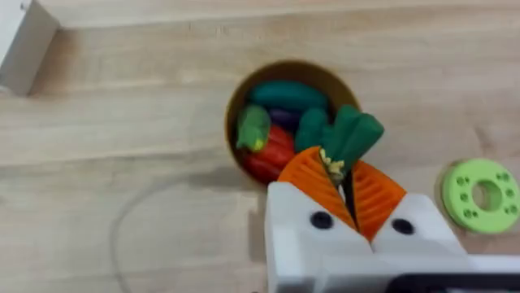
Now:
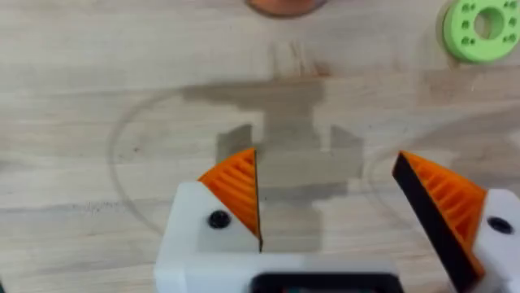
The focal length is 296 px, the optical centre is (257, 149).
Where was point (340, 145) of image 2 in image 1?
out of view
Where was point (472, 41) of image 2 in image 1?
[474, 213]
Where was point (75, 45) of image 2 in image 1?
[84, 224]
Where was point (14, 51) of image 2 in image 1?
[24, 232]
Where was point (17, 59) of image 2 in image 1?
[25, 240]
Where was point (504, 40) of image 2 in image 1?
[506, 211]
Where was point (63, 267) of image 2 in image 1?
out of view
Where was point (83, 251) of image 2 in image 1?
out of view
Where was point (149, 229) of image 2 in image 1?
out of view
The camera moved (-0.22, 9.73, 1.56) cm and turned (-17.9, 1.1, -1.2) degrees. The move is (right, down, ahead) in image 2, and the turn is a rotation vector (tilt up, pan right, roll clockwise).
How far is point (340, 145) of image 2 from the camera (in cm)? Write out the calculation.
Same point in image 1: out of view, so can't triangulate
Depth ≈ 38.2 cm
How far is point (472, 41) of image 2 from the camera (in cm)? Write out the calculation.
Same point in image 1: (474, 213)
Lens distortion: small
Without the rotation = (474, 213) rotated by (17.9, -1.1, 1.2) degrees = (461, 124)
Parallax in y = 124 − 41 = 83 px
Pixels from centre = 124 − 149 = -25 px
Depth = (focal length × move down − pixels from centre × move ahead) / parallax = (296 × 9.73 − (-25) × 1.56) / 83 = (2880.08 − (-39)) / 83 = 2919.08 / 83 = 35.2 cm
